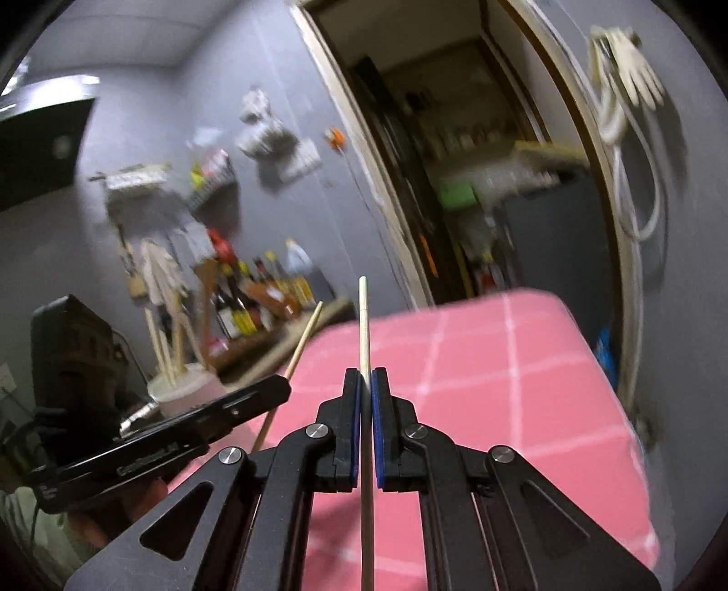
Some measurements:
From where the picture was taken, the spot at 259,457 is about 2.8 in away.
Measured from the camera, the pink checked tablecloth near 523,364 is 10.4 in away.
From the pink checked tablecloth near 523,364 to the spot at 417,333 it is 7.8 in.
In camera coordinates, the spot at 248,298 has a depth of 37.2 in.
